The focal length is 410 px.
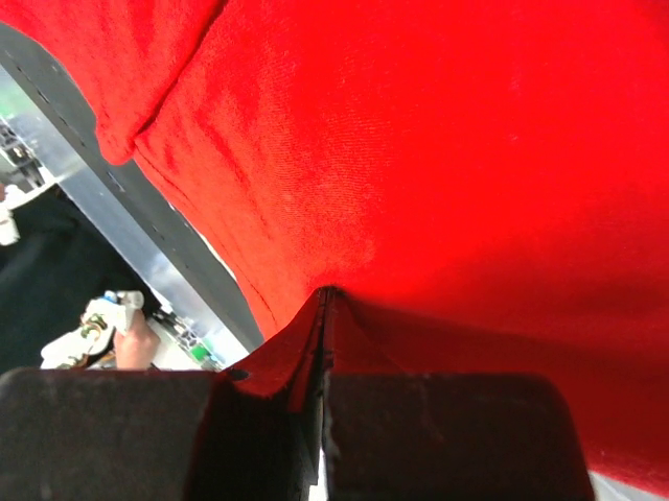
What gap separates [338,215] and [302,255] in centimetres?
3.3

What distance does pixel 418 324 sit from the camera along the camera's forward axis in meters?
0.12

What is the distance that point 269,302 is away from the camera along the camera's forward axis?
0.675 feet

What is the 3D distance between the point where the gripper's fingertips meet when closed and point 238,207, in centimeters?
5.0

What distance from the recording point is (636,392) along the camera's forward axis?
8.4 cm

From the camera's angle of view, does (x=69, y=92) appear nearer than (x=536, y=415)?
No

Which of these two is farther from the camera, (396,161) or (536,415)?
(396,161)

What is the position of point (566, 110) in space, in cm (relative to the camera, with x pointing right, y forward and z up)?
(3.6, 6.5, 2.2)

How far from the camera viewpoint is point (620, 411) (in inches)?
3.47

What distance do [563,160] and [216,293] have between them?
0.26 m

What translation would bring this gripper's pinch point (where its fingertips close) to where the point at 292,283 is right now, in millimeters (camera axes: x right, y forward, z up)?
(-15, 18, 4)

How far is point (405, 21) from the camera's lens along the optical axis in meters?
0.07

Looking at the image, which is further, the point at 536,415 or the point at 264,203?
the point at 264,203

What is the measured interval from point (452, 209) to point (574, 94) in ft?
0.11

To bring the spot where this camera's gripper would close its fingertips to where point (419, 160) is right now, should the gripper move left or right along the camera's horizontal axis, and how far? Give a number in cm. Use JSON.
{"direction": "right", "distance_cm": 2.2}

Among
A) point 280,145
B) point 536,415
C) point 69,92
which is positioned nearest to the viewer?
point 536,415

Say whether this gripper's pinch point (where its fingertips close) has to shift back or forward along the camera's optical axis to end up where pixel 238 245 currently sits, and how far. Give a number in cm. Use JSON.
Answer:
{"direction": "forward", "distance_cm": 3.7}

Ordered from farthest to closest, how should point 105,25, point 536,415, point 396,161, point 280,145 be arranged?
point 105,25, point 280,145, point 396,161, point 536,415

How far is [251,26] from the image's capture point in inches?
3.69

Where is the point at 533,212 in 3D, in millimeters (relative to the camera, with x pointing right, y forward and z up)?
(37, 79, 7)

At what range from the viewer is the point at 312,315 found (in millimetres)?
117

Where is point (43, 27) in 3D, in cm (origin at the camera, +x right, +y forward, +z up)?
(-12.1, 16.5, 9.0)

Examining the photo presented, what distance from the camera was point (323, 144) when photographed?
10.4cm

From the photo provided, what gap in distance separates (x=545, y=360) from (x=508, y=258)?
28mm

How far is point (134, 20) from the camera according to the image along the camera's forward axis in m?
0.12

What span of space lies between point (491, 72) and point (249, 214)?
10.9 cm

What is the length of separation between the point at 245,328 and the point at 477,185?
246 millimetres
